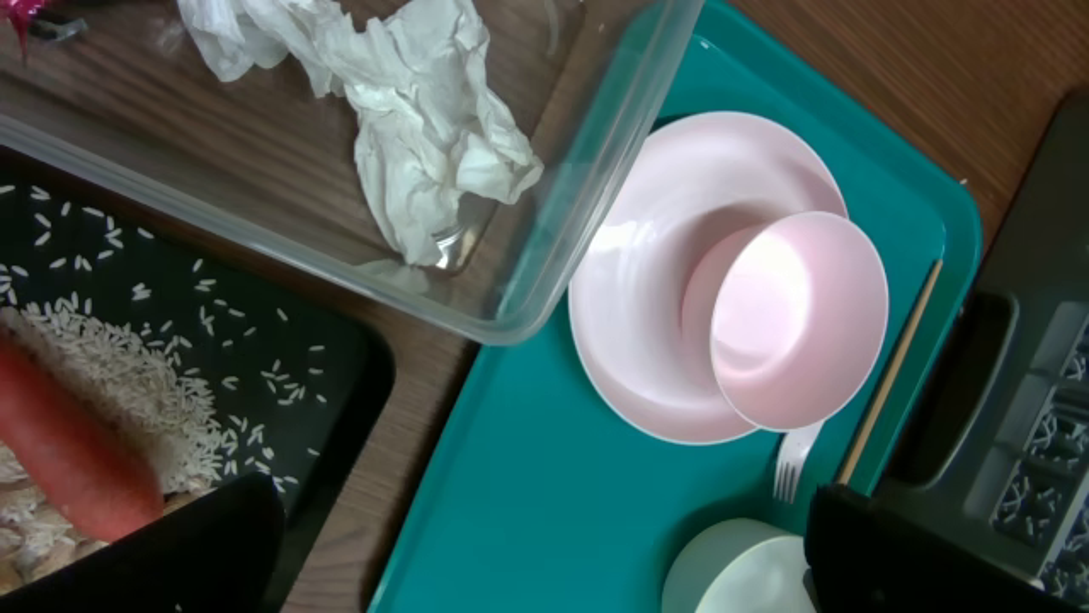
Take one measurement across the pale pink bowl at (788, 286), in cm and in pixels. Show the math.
Real span ~ 11.6 cm
Opposite edges: (690, 353), (887, 294)
Span in the image = sqrt((887 - 690)**2 + (353 - 294)**2) = 206 px
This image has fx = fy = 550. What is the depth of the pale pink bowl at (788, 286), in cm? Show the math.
Distance = focal length * real span / span in the image = 550 * 11.6 / 206 = 31.0 cm
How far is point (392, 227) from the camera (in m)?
0.26
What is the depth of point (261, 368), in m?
0.26
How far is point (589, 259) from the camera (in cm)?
29.7
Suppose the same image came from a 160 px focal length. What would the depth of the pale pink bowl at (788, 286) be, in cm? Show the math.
Distance = focal length * real span / span in the image = 160 * 11.6 / 206 = 9.0 cm
